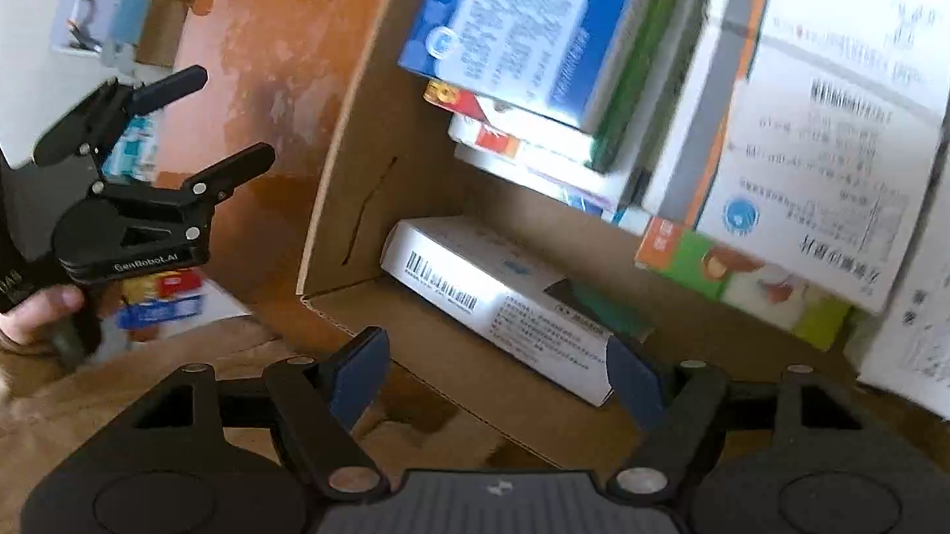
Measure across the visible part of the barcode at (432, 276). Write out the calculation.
True size ≈ 3.5 cm
Endpoints: (407, 259), (475, 307)
Size in pixels = √((475 - 407)² + (307 - 259)²) = 83 px
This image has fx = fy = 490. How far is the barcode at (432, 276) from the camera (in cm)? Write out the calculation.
Distance from the camera = focal length · true size / size in pixels = 490 · 3.5 / 83 = 20.7 cm
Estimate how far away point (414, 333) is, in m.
0.180
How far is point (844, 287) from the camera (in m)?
0.107
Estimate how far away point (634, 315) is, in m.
0.213
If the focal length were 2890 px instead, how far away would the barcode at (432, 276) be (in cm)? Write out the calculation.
Distance from the camera = focal length · true size / size in pixels = 2890 · 3.5 / 83 = 121.9 cm
